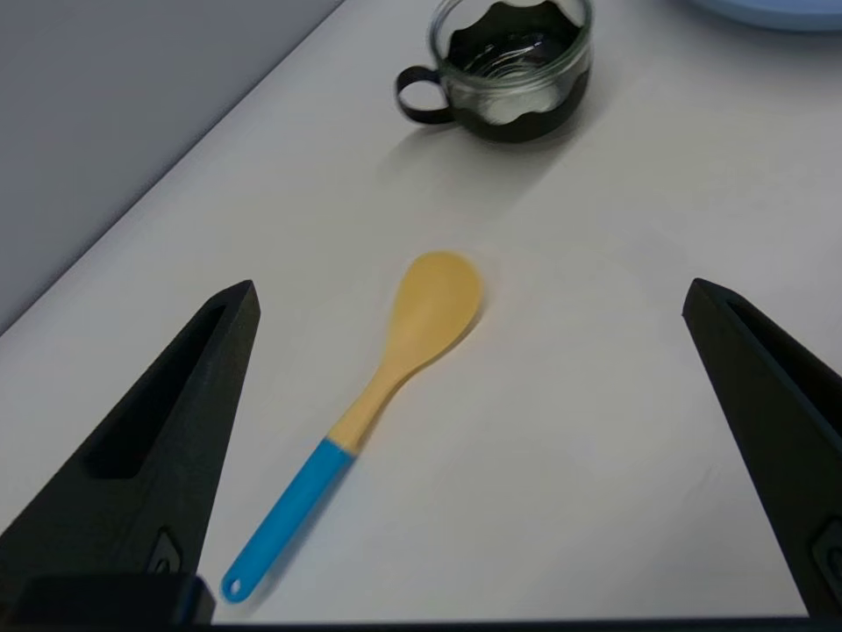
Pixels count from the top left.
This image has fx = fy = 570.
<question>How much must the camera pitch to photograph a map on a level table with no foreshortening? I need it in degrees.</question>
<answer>27</answer>
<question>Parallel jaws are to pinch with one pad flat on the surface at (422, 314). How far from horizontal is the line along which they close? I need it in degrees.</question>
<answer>82</answer>
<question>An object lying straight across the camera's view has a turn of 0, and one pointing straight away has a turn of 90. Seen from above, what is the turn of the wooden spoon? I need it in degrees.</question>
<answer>58</answer>
